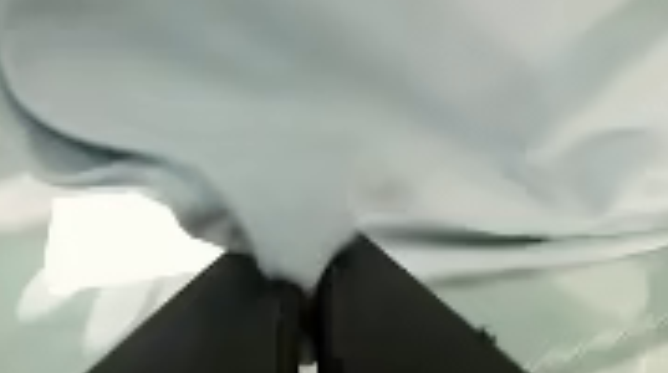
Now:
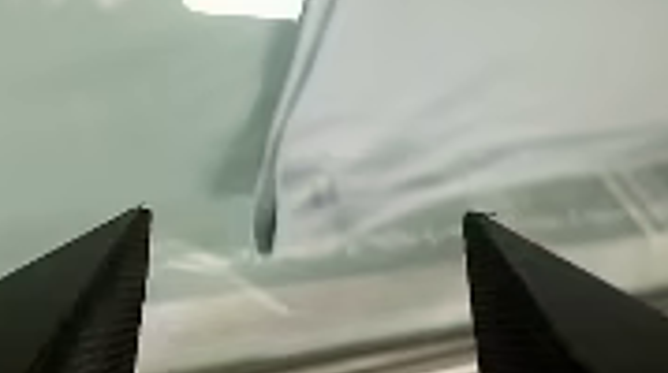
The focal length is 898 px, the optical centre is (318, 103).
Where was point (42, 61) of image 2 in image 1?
out of view
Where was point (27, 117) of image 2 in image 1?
out of view
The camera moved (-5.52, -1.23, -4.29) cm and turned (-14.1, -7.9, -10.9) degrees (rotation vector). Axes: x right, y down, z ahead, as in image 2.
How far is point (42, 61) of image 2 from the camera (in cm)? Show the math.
Match in image 1: out of view, so can't triangulate
Estimated depth ≈ 20.0 cm
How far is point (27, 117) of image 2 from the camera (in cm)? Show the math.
Match in image 1: out of view, so can't triangulate
Estimated depth ≈ 20.9 cm
